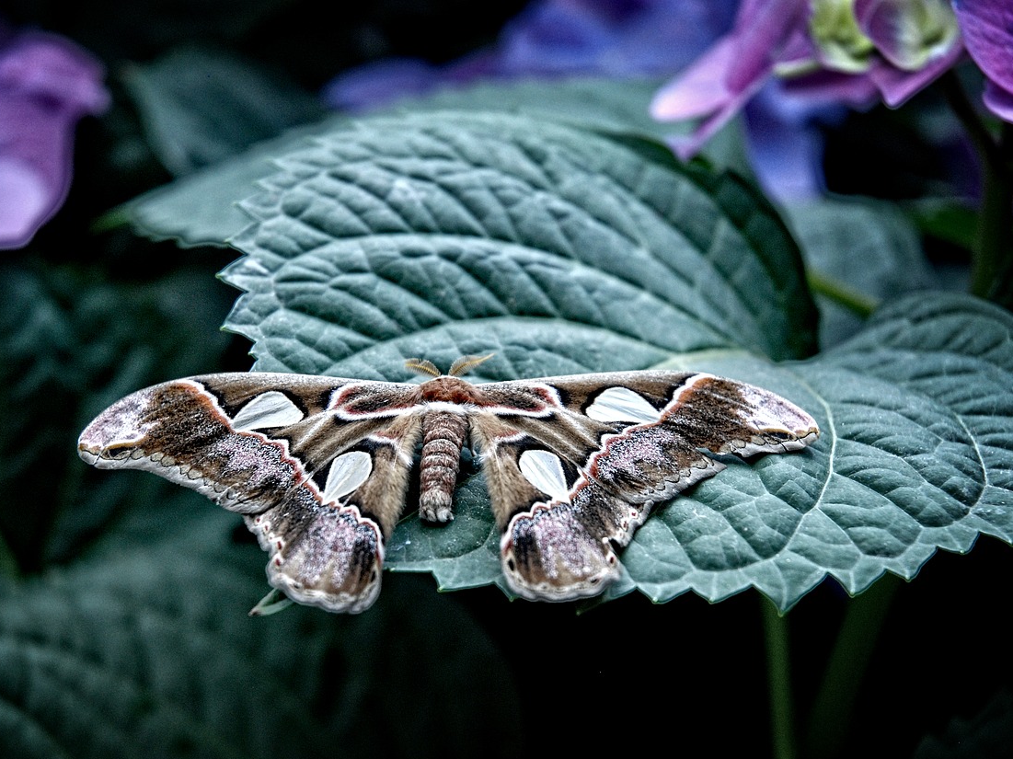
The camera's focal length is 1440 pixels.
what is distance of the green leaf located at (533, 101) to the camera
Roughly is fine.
33 centimetres
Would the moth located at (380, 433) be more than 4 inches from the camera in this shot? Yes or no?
yes
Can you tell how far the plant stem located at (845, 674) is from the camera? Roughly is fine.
27 centimetres
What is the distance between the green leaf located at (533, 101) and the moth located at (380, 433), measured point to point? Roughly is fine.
13 centimetres
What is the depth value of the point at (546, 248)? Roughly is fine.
25 centimetres
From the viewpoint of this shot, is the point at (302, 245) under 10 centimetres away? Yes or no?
no
